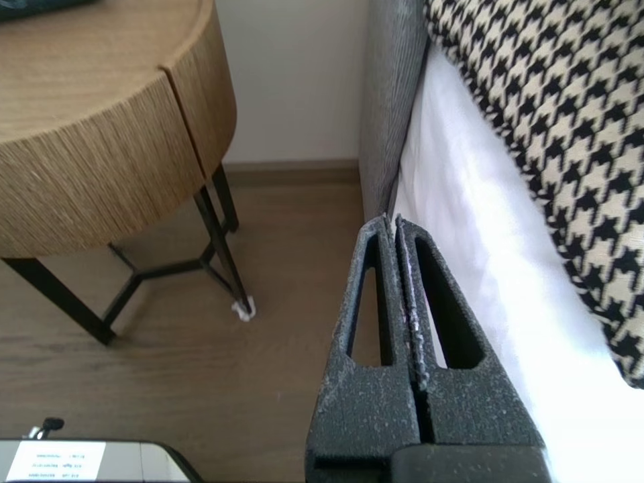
the spot at x=459, y=268 z distance from camera - 38.5 cm
less depth (the spot at x=65, y=233 vs the spot at x=136, y=246) - The spot at x=65, y=233
which nearer the spot at x=207, y=123 vs the table seen at x=86, y=154 - The table seen at x=86, y=154
dist the spot at x=207, y=123 to the table seen at x=86, y=154 - 14.0 cm
depth at the spot at x=268, y=151 - 104.1 cm
the spot at x=313, y=142 distance from lens - 101.8 cm
the spot at x=302, y=337 depth estimate - 86.4 cm
